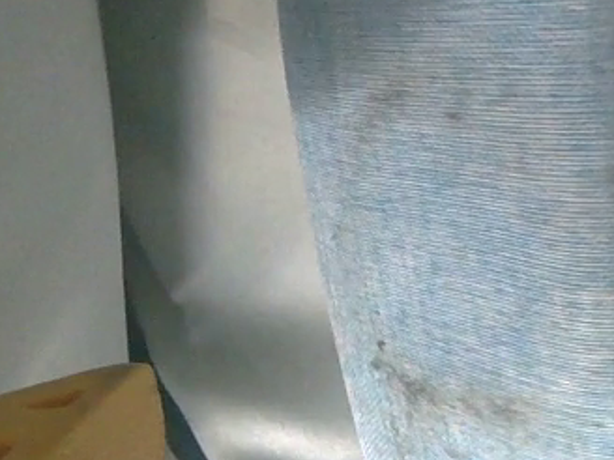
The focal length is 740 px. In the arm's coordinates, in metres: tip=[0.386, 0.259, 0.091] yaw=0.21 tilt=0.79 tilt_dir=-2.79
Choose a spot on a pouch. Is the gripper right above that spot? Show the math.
Pouch: at (495, 156)
Spot straight below the gripper: (484, 344)
Error right in the picture ≈ -0.006 m
Error up in the picture ≈ 0.025 m
Picture right, in the arm's axes = (cos(yaw), sin(yaw)) = (cos(0.21), sin(0.21)) = (0.978, 0.208)
Picture up, in the arm's axes = (-sin(yaw), cos(yaw)) = (-0.208, 0.978)
Move = error right × picture right + error up × picture up = -0.006 × (0.978, 0.208) + 0.025 × (-0.208, 0.978) = (-0.011, 0.023) m
Target = tip + move = (0.386, 0.259) + (-0.011, 0.023) = (0.375, 0.282) m
Distance to move = √((-0.011)² + 0.023²) = 0.025 m
Lined up (within 0.02 m)? 0.025 ≥ 0.02, so no
